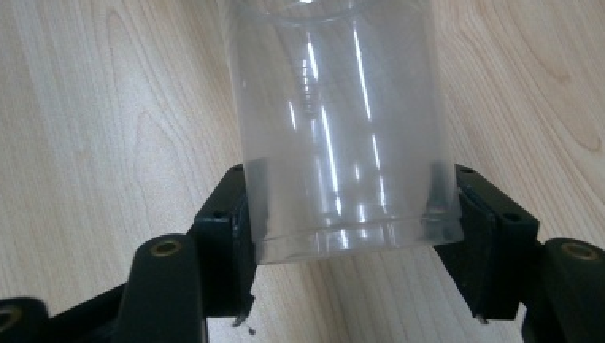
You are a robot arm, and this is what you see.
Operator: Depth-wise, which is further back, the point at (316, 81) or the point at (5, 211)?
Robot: point at (5, 211)
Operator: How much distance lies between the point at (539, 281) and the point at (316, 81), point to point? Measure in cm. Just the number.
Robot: 6.2
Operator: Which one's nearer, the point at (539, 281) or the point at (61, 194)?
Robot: point at (539, 281)
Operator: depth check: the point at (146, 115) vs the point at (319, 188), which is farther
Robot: point at (146, 115)
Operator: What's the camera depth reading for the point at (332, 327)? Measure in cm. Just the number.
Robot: 16.4
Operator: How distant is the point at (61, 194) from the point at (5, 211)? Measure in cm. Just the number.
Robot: 2.6
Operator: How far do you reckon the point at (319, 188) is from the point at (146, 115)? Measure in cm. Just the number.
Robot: 13.3
